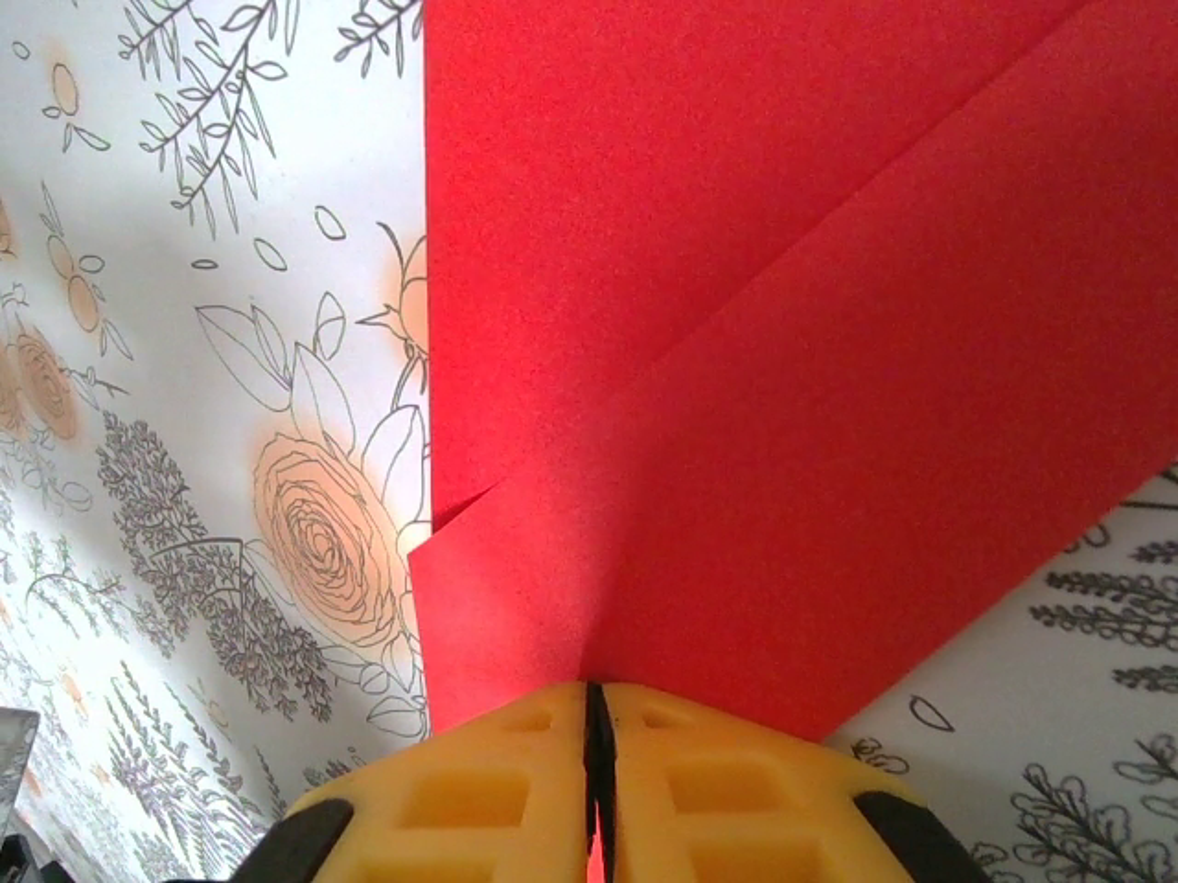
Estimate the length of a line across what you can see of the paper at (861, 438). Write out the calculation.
Real size ≈ 3.4 cm
Endpoints: (742, 292), (993, 600)
Apparent size = √((993 - 742)² + (600 - 292)²) = 397 px
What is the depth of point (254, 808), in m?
0.186
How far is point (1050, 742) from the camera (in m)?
0.061
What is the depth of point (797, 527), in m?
0.071
